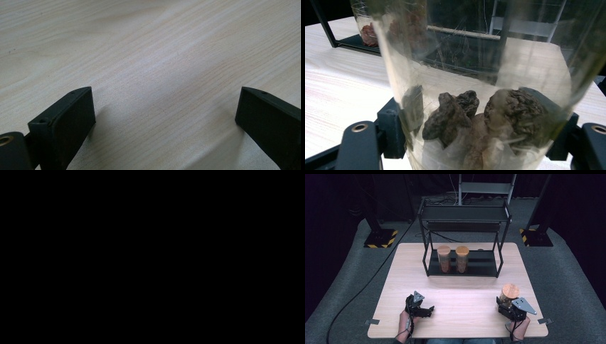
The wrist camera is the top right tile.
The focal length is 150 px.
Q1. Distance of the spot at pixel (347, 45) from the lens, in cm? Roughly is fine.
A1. 37 centimetres

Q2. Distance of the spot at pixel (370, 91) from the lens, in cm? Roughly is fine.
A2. 24 centimetres

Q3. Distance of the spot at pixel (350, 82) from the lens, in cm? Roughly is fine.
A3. 26 centimetres

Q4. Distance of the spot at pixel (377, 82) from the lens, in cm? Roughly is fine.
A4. 26 centimetres

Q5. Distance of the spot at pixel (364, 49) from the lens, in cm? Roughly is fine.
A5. 35 centimetres

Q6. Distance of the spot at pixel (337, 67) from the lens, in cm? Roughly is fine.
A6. 30 centimetres

